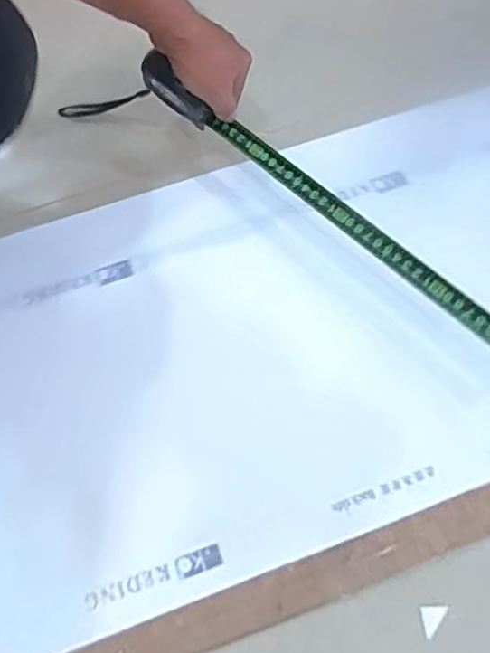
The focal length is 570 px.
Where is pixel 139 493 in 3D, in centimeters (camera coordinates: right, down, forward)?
(-10.2, 13.7, 56.9)

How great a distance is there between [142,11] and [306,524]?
45.6 centimetres

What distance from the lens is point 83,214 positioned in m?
0.593

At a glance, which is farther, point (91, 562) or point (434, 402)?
point (434, 402)

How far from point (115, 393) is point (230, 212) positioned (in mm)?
219

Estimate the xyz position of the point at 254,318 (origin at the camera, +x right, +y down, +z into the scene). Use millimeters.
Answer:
(4, -16, 604)

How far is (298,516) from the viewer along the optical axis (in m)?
0.583

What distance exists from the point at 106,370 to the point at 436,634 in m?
0.343

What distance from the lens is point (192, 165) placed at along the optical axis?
0.621m

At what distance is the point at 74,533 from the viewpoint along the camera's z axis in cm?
55.8

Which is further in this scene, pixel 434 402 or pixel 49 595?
pixel 434 402

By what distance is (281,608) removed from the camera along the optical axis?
1.875 ft

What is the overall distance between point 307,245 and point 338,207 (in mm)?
85

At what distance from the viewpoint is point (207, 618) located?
1.855ft

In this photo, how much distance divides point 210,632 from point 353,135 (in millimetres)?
497

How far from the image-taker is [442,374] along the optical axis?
61.9cm

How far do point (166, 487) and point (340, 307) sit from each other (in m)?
0.236

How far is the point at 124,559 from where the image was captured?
1.831ft

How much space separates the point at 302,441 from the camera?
0.590 meters

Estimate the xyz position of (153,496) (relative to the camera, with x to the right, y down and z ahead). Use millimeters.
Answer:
(-90, 139, 570)
